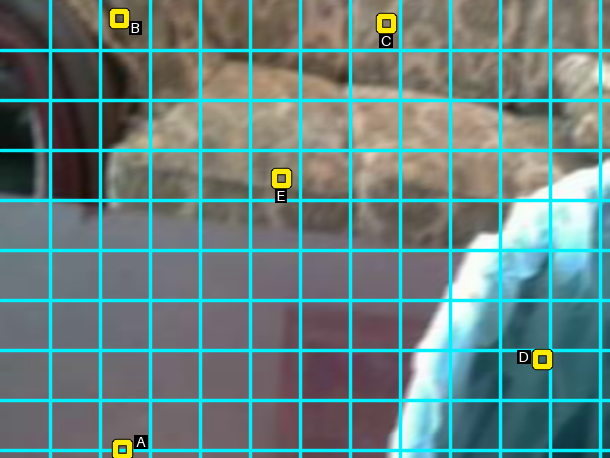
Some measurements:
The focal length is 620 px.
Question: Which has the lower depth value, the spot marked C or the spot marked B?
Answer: the spot marked B

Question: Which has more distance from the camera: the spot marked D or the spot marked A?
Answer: the spot marked A

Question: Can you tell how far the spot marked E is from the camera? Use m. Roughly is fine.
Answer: approximately 1.4m

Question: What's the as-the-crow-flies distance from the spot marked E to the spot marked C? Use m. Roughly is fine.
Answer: approximately 0.7m

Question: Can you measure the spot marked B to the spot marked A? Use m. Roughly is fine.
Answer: approximately 1.0m

